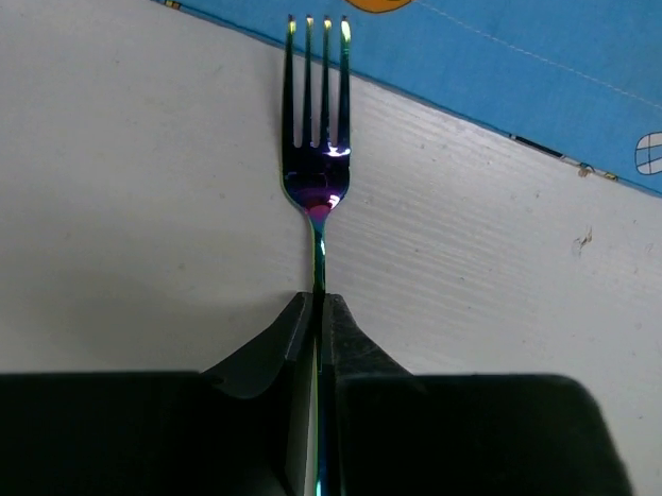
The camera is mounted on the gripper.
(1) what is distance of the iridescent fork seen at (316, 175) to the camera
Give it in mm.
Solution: 143
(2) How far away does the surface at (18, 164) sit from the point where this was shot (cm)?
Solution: 13.4
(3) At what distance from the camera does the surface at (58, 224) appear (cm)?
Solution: 13.9
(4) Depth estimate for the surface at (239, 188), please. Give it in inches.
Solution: 5.6
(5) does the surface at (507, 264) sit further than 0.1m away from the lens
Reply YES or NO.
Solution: YES
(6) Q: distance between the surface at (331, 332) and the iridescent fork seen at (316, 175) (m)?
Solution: 0.063
